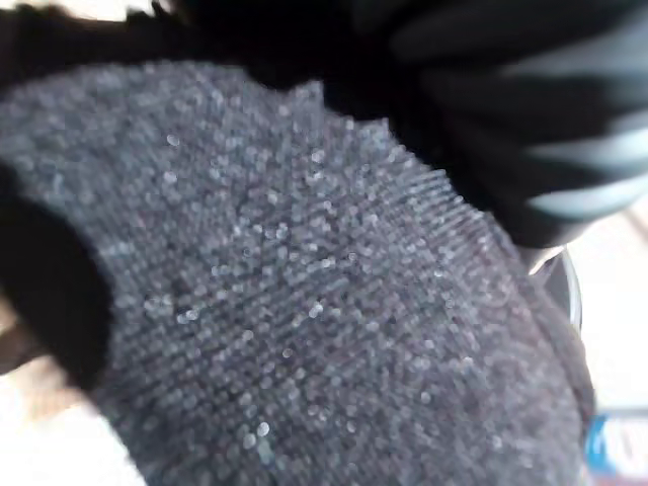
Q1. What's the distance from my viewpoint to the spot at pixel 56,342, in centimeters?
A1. 5.1

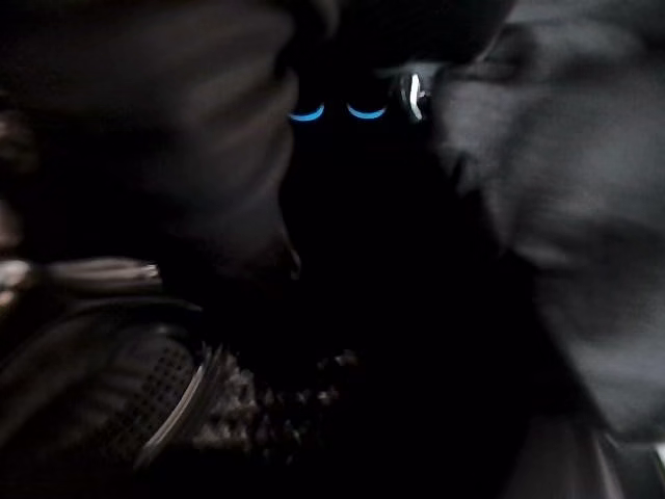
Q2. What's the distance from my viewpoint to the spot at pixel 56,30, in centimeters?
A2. 7.1

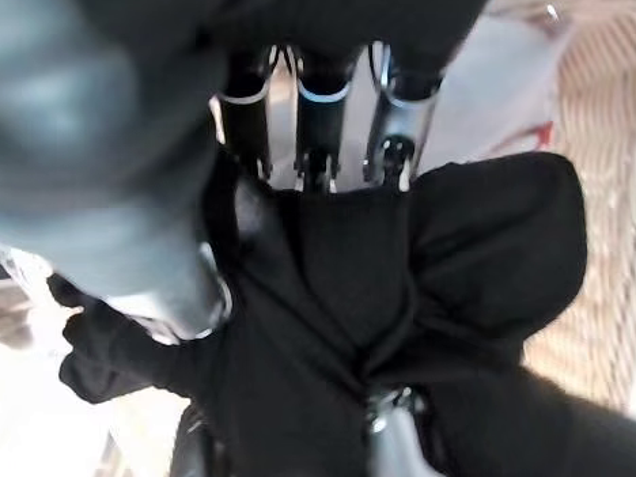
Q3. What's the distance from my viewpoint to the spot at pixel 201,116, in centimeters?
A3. 6.6

